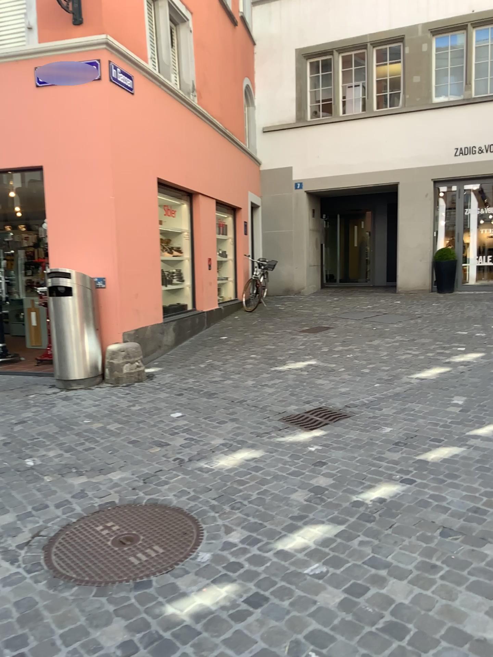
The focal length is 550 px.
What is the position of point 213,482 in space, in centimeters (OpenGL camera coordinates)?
(-21, -93, -326)

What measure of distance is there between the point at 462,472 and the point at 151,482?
184 cm

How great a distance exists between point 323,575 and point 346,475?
1.04 metres

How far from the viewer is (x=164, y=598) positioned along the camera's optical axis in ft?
7.17

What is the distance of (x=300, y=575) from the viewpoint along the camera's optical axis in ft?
7.45

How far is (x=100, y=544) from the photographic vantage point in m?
2.63

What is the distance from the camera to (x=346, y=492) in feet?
9.89

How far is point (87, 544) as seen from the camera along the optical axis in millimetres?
2631

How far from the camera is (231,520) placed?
9.10 feet

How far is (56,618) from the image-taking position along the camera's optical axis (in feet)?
6.88

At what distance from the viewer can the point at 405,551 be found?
7.86 feet

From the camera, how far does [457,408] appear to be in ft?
14.3

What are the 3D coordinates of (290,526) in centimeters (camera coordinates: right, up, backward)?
(21, -98, -268)

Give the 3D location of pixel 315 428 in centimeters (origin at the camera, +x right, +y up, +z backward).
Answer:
(52, -77, -414)

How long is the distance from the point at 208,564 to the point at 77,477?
4.51 ft
